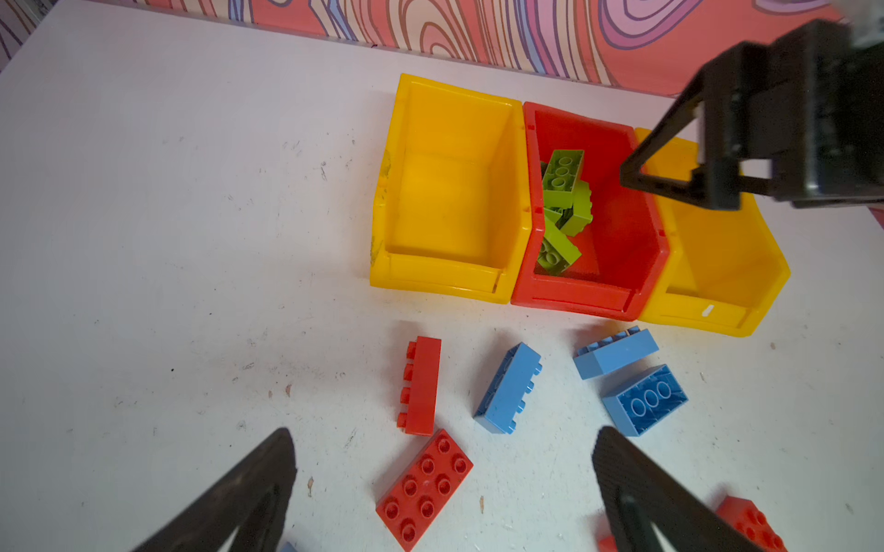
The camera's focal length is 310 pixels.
Could you tell me the width of the yellow bin located at (452, 204), in centimeters? A rough figure will do. Write numbers in words. -> Twelve centimetres.
I'd like the distance from the camera to the red lego located at (412, 503). (Unit: centimeters) A rough figure will do. Write numbers in words. -> Twenty-one centimetres.
Please compute the straight-line distance between the red lego located at (412, 503) and the blue brick located at (511, 384). (Unit: centimeters) A rough figure will do. Write numbers in words. -> Ten centimetres.
What size is the yellow bin located at (452, 204) along its longest edge, in centimeters? A rough figure will do. Write numbers in words. -> Eighteen centimetres.
distance from camera to the blue brick located at (511, 384), in centimeters? A rough figure will do. Write numbers in words. -> Twenty-four centimetres.
